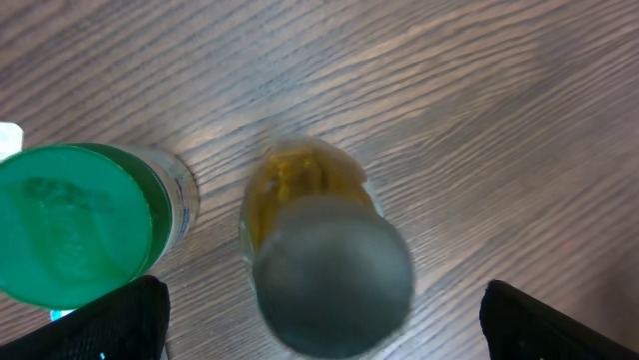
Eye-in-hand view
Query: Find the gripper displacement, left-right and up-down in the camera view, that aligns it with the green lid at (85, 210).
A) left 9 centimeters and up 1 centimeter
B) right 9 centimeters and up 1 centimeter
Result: A)
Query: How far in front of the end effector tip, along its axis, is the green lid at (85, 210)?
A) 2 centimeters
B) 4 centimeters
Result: B)
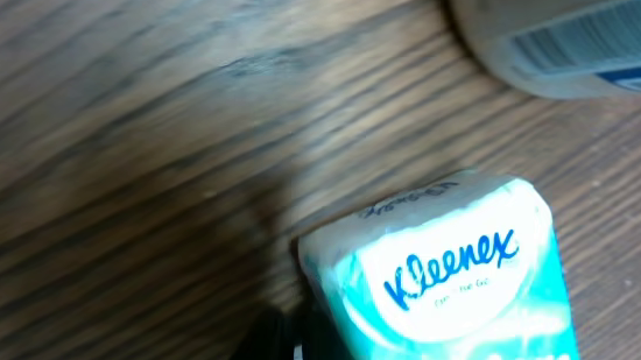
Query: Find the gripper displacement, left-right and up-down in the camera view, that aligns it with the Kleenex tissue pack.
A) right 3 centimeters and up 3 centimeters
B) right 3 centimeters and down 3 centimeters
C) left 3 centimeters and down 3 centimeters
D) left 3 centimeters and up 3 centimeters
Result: A)
